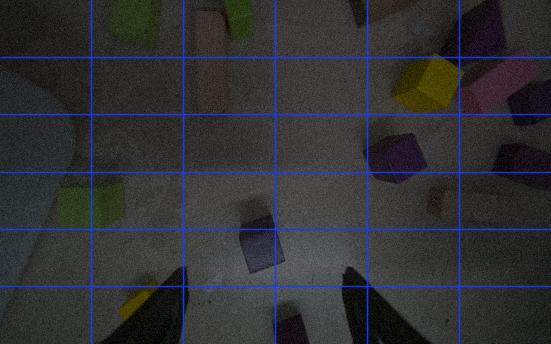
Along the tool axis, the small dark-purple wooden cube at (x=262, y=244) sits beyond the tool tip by 48 mm.
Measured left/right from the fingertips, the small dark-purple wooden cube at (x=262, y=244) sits 4 mm to the left.
